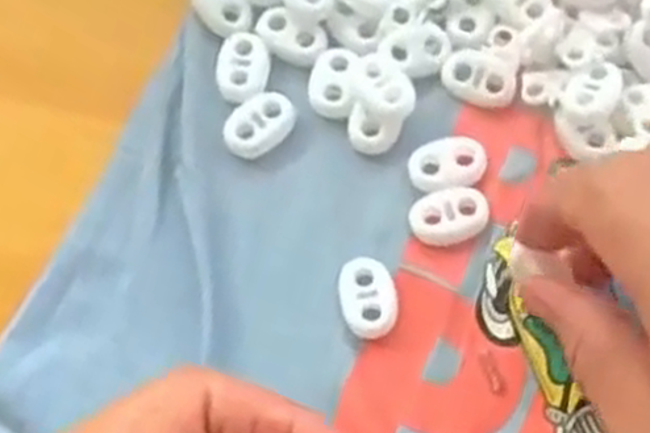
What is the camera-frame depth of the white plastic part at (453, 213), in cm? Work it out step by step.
Edge pixels: (407, 217), (489, 217)
Physical size across the view ~ 2.3 cm
Size in the image = 489 - 407 = 82 px
Focal length ~ 1030 px
Depth = focal length * physical size / size in the image = 1030 * 2.3 / 82 = 28.9 cm
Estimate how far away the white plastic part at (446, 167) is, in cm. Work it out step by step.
Edge pixels: (407, 168), (487, 157)
Physical size across the view ~ 2.3 cm
Size in the image = sqrt((487 - 407)**2 + (168 - 157)**2) = 81 px
Depth = focal length * physical size / size in the image = 1030 * 2.3 / 81 = 29.2 cm
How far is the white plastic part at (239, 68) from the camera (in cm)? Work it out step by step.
Edge pixels: (242, 31), (242, 103)
Physical size across the view ~ 2.1 cm
Size in the image = 103 - 31 = 72 px
Depth = focal length * physical size / size in the image = 1030 * 2.1 / 72 = 30.0 cm
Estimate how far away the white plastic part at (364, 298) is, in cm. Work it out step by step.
Edge pixels: (367, 257), (367, 340)
Physical size across the view ~ 2.3 cm
Size in the image = 340 - 257 = 83 px
Depth = focal length * physical size / size in the image = 1030 * 2.3 / 83 = 28.5 cm
